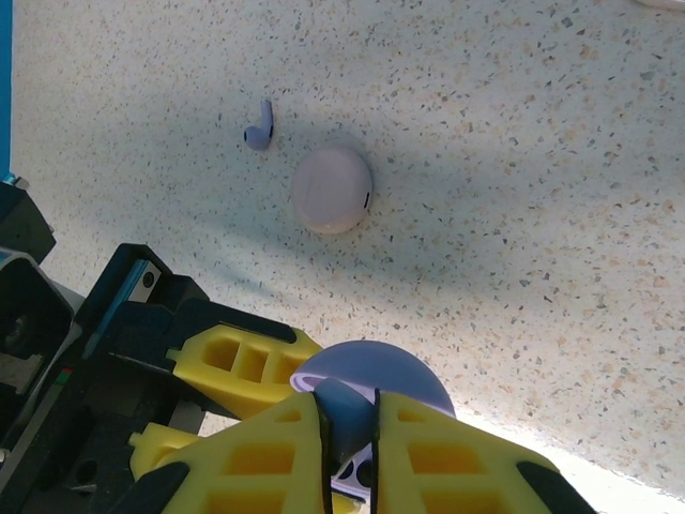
- In terms of distance from the camera, does the spot at (650, 202) exceed the spot at (367, 369)? (Y/N)
- Y.
- Need depth of the spot at (107, 449) from the camera.
- About 11.5 centimetres.
- So how far away from us is the spot at (21, 237) in this picture?
- About 9.5 centimetres.
- What depth would a depth sensor at the camera report for the spot at (47, 124)?
- About 46.0 centimetres.
